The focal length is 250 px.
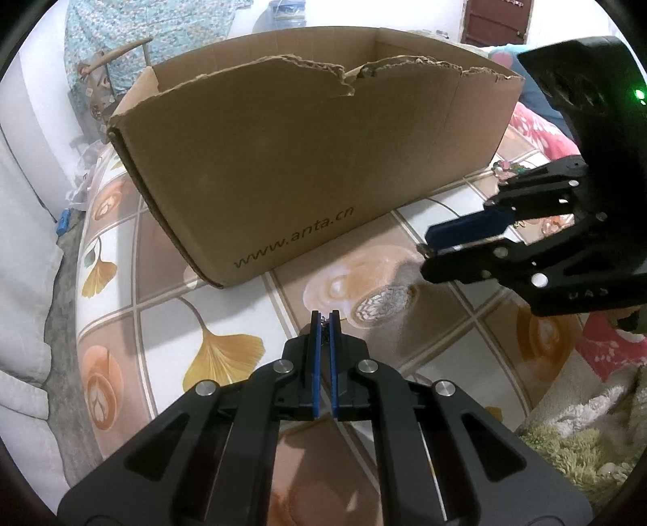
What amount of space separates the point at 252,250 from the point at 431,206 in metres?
0.139

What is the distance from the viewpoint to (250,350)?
12.2 cm

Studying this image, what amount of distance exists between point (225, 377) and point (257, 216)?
8.4 centimetres

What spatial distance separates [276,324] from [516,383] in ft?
0.496

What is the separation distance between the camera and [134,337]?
118mm

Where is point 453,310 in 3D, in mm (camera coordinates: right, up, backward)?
(78, -32, -133)

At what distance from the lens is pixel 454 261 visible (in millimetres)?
121

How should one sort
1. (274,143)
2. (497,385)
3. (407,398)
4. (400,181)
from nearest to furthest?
(407,398)
(274,143)
(497,385)
(400,181)

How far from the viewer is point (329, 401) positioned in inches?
4.21

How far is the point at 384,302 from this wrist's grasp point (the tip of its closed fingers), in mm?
36

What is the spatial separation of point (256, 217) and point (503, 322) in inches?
6.25

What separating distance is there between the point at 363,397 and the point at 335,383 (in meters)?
0.011

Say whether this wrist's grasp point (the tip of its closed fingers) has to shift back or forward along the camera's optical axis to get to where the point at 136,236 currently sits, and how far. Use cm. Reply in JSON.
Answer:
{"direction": "forward", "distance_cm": 3.3}

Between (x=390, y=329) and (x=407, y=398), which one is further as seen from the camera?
(x=390, y=329)

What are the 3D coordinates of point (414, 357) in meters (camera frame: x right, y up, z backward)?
(0.047, -0.053, -0.119)

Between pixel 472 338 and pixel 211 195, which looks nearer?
pixel 211 195

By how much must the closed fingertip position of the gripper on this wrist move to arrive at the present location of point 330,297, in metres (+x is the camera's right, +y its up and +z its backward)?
(0.003, 0.012, -0.009)

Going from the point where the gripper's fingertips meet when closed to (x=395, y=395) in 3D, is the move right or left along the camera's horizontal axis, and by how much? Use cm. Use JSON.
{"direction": "right", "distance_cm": 2.1}

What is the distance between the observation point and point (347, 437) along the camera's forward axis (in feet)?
0.315

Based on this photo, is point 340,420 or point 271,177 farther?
point 271,177

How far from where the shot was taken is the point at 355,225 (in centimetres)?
16.4

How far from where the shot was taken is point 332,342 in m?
0.097

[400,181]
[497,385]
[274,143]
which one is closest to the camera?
[274,143]

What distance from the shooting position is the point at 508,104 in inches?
5.72

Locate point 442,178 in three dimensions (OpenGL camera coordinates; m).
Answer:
(0.096, 0.065, -0.180)

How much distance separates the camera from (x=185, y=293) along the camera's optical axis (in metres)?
0.139

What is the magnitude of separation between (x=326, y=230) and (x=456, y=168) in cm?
13.1
